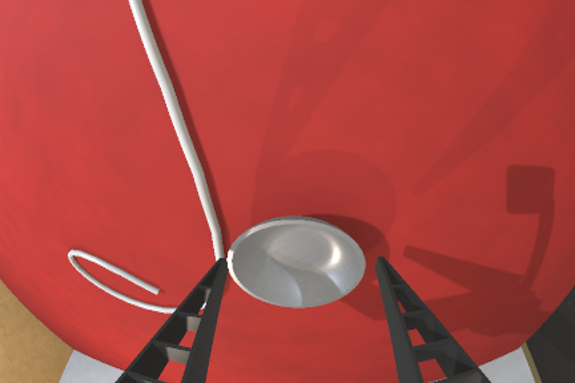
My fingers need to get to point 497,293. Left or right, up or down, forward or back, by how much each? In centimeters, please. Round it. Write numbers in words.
Right: twenty-three centimetres, down: eleven centimetres and forward: two centimetres.

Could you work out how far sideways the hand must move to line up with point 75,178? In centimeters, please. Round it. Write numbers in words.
Left: eighteen centimetres.

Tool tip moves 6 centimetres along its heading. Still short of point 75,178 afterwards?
No.

